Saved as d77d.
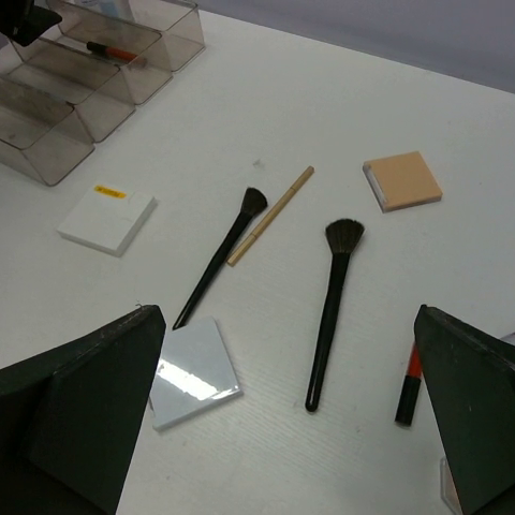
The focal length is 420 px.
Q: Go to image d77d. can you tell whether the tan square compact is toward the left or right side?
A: right
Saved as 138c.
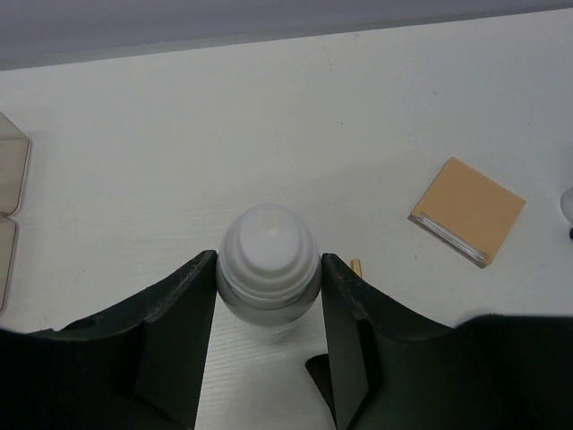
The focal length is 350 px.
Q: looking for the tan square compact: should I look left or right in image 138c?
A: right
